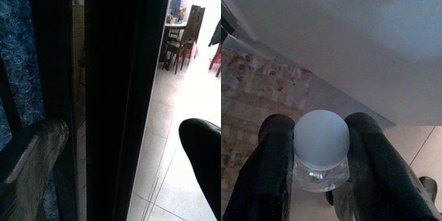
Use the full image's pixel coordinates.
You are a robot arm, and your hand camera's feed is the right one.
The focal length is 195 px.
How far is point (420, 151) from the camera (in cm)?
63.0
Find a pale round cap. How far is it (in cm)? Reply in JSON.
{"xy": [321, 140], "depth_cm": 8.6}
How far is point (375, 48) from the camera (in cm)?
27.3
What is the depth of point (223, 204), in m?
0.665
